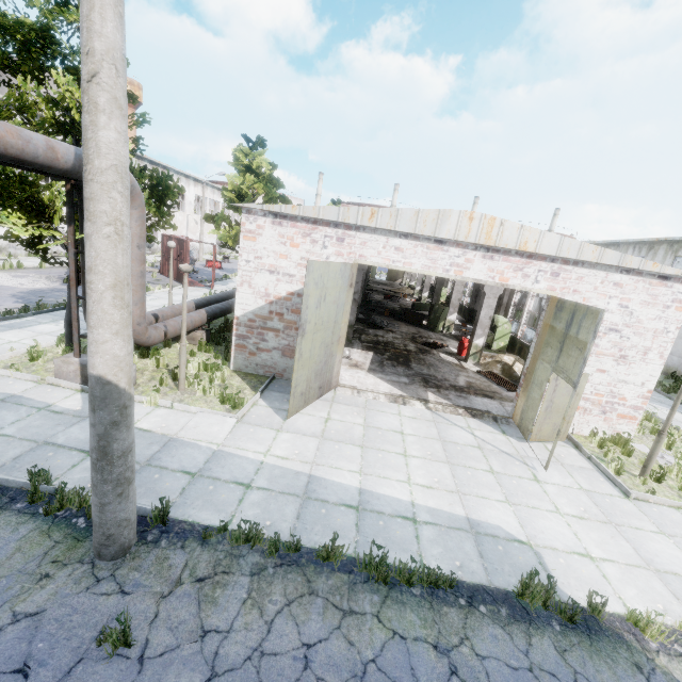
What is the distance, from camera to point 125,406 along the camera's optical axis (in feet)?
13.2

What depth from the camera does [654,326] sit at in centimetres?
946

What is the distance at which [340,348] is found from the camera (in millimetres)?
10242

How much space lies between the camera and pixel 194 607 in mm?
3992

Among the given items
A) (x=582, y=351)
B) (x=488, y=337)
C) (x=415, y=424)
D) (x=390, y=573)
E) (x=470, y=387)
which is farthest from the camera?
(x=488, y=337)

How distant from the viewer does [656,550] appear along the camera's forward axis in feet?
20.3

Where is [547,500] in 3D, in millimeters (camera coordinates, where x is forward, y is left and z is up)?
(7090, -4287, -3312)

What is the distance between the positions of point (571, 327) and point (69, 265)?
1201cm

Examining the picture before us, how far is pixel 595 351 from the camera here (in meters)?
9.79

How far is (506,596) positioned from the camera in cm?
484

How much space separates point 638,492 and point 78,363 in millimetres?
13504

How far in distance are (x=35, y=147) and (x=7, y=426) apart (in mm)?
5183

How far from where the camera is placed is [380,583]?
4.73 meters

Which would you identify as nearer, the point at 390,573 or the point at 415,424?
the point at 390,573

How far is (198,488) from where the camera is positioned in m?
5.89

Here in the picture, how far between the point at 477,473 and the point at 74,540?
733 cm

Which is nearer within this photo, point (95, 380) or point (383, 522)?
point (95, 380)

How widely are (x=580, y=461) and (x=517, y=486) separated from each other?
2.79 m

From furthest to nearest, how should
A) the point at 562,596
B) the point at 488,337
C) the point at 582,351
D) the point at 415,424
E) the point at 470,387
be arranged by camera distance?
the point at 488,337 > the point at 470,387 > the point at 415,424 > the point at 582,351 > the point at 562,596

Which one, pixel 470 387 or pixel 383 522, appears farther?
pixel 470 387

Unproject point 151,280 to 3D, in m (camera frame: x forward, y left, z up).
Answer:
(23.94, 13.28, 4.23)

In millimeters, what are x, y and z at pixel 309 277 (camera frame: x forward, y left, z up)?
(7582, 699, 1410)

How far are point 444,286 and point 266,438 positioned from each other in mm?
34430
